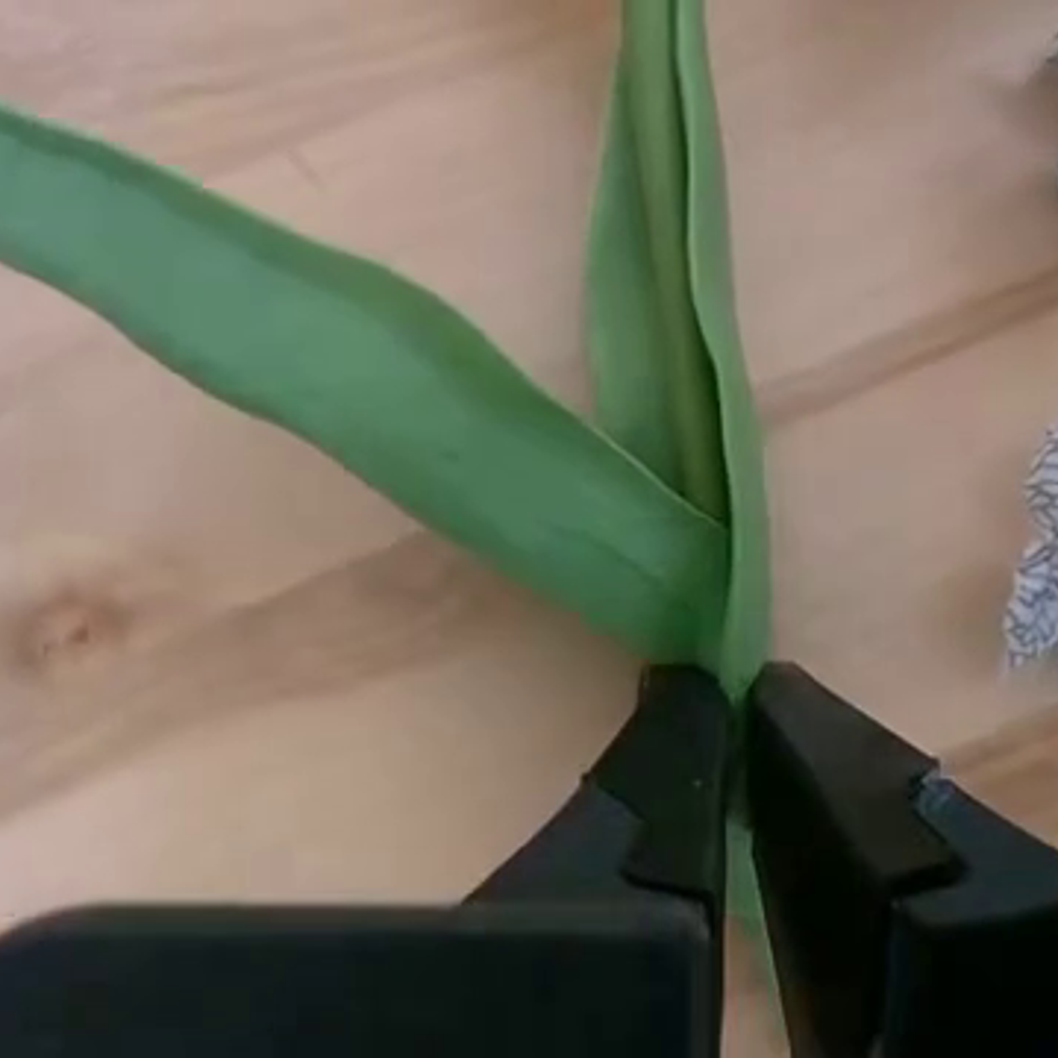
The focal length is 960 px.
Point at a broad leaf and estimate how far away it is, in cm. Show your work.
Position in the image: (295, 327)
Edges: (231, 400), (324, 247)
Span in the image = √((324 - 231)² + (400 - 247)²) = 179 px
Real span ≈ 1.9 cm
Depth = focal length × real span / span in the image = 960 × 1.9 / 179 = 10.2 cm
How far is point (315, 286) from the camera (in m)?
0.102
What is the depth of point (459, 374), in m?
0.103
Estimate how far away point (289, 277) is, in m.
0.102
